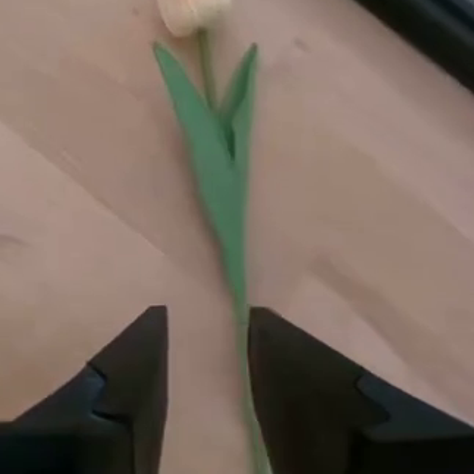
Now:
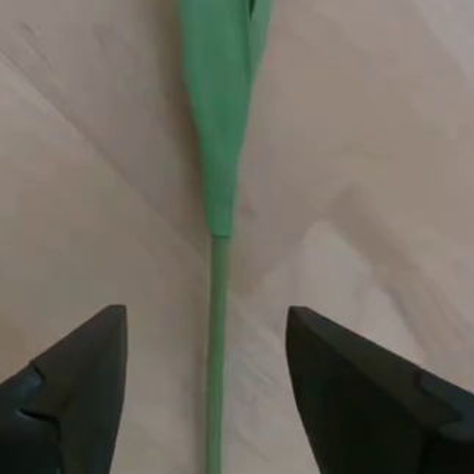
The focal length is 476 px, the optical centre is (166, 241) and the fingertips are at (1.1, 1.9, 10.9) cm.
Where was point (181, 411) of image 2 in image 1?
[233, 419]
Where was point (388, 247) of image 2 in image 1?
[358, 287]
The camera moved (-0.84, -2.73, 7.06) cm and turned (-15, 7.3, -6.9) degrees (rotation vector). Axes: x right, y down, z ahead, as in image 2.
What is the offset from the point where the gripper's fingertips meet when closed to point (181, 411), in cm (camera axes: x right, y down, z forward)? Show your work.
Match in image 1: (233, 419)
Lens distortion: small
With the camera's turn undone = (233, 419) rotated by (15, -7.3, 6.9) degrees = (156, 289)
Shift in y = 289 − 411 = -122 px
Pixels from centre = 289 − 241 = 48 px
Depth = (focal length × move down − pixels from centre × move ahead) ÷ shift = (476 × (-2.73) − 48 × 7.06) ÷ (-122) = (-1299.48 − 338.88) ÷ (-122) = -1638.36 ÷ (-122) = 13.4 cm
Right of the camera = (x − centre x) × depth ÷ focal length = (181 − 166) × 13.4 ÷ 476 = 0.4 cm
Down from the camera = (y − centre y) × depth ÷ focal length = (411 − 241) × 13.4 ÷ 476 = 4.8 cm
From the fingertips = (right, down, depth) − fingertips = (0.4, 4.8, 13.4) − (1.1, 1.9, 10.9) = (-0.7, 2.9, 2.5) cm
Between the fingers? no
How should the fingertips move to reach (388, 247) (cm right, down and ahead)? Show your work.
Match in image 1: (358, 287)
Lens distortion: small
With the camera's turn undone = (358, 287) rotated by (15, -7.3, 6.9) degrees = (292, 181)
Shift in x = 292 − 388 = -96 px
Pixels from centre = 292 − 166 = 126 px
Depth = (focal length × move right − pixels from centre × move ahead) ÷ shift = (476 × (-0.84) − 126 × 7.06) ÷ (-96) = (-399.84 − 889.56) ÷ (-96) = -1289.4 ÷ (-96) = 13.4 cm
Right of the camera = (x − centre x) × depth ÷ focal length = (388 − 166) × 13.4 ÷ 476 = 6.2 cm
Down from the camera = (y − centre y) × depth ÷ focal length = (247 − 241) × 13.4 ÷ 476 = 0.2 cm
From the fingertips = (right, down, depth) − fingertips = (6.2, 0.2, 13.4) − (1.1, 1.9, 10.9) = (5.1, -1.7, 2.5) cm
Between the fingers? no
